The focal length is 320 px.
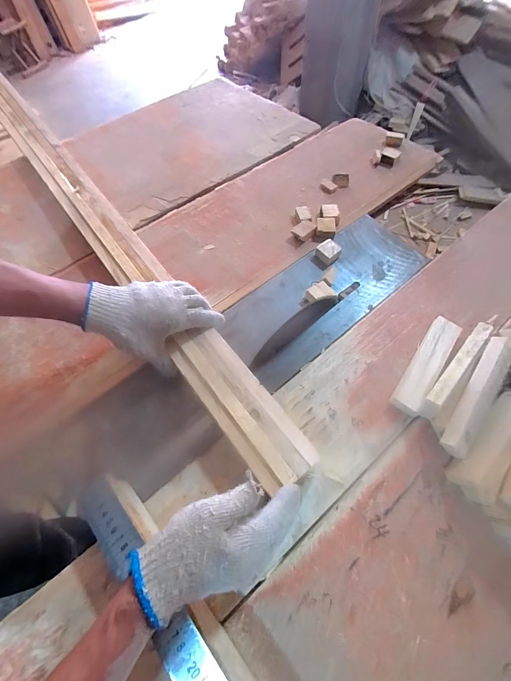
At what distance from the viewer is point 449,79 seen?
68.76 inches

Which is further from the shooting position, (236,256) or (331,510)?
(236,256)

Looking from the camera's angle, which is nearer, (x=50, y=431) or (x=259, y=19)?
(x=50, y=431)

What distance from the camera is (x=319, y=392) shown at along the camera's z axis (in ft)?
1.462

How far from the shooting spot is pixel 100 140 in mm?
793

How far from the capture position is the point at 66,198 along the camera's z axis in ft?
2.008

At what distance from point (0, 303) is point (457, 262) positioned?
65.0cm

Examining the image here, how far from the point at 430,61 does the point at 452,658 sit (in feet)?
7.914

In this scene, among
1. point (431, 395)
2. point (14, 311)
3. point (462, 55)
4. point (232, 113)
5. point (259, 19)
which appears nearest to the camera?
point (14, 311)

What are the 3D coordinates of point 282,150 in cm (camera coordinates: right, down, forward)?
(6.1, -43.3, 72.9)

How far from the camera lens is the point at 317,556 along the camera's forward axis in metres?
0.357

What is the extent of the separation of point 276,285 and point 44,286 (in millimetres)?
323

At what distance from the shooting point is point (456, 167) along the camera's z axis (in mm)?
1735

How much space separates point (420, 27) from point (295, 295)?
1.989 metres

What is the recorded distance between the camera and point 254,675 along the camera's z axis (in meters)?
0.306

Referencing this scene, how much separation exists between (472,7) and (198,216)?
6.246 feet

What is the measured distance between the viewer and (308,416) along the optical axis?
0.430m

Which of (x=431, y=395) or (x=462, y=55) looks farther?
(x=462, y=55)

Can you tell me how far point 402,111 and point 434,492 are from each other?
207.4 cm

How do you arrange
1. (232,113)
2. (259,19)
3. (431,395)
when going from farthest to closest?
(259,19)
(232,113)
(431,395)

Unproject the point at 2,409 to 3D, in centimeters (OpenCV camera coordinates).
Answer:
(-34.1, 9.3, 43.3)

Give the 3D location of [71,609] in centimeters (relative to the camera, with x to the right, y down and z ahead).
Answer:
(-19.3, 28.2, 33.6)

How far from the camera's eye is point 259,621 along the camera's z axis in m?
0.331
